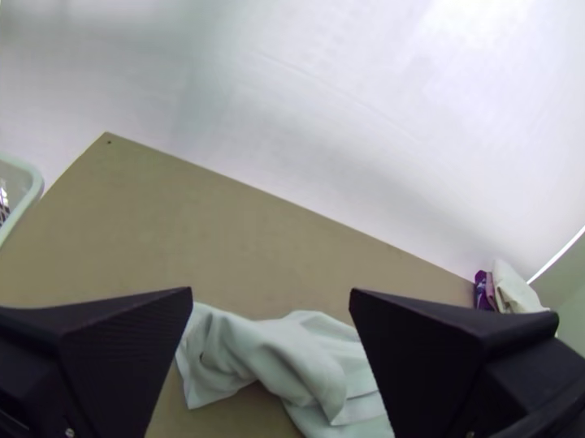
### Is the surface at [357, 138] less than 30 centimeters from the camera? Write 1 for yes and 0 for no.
0

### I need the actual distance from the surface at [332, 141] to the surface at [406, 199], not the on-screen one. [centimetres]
~21.0 centimeters

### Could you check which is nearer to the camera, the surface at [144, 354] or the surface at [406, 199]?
the surface at [144, 354]

